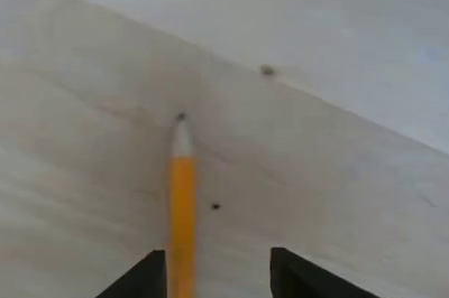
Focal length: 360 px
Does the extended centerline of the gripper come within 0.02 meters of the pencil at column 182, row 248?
yes
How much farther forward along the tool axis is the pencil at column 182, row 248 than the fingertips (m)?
0.011
